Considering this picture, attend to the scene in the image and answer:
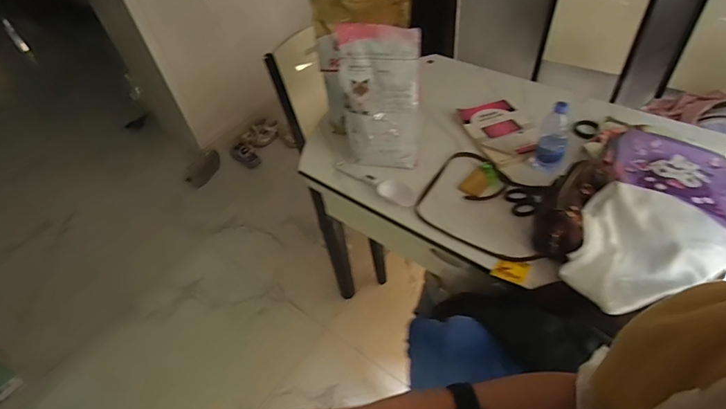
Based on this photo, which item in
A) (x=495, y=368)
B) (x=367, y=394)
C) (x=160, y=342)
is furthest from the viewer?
(x=160, y=342)

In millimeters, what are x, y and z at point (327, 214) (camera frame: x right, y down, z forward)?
(-106, 30, 1260)

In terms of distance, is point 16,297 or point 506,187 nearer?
point 506,187

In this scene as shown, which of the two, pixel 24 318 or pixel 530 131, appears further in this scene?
pixel 24 318

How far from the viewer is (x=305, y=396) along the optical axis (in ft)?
4.75

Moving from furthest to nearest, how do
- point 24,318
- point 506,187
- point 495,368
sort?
point 24,318, point 506,187, point 495,368

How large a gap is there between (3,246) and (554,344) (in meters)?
2.29

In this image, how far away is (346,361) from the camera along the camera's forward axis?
1481 mm

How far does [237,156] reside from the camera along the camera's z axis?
7.173ft

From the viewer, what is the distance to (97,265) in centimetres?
202.9

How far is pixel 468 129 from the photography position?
1149mm

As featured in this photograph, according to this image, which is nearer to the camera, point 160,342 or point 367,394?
point 367,394

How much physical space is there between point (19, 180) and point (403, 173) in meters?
1.92

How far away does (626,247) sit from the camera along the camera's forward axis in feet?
2.56

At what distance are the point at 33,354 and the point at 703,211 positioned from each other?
244.8cm

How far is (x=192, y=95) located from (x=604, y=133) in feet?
5.95

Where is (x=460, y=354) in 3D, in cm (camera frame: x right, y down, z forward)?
(14.9, 22.7, 62.3)

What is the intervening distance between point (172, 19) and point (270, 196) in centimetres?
90.9

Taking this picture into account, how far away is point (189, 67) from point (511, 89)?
1504 millimetres

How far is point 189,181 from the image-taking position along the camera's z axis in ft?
6.97

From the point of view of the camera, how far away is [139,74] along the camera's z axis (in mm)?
2009

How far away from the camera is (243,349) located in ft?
5.21

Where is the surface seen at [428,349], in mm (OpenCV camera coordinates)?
(104, 229, 652)
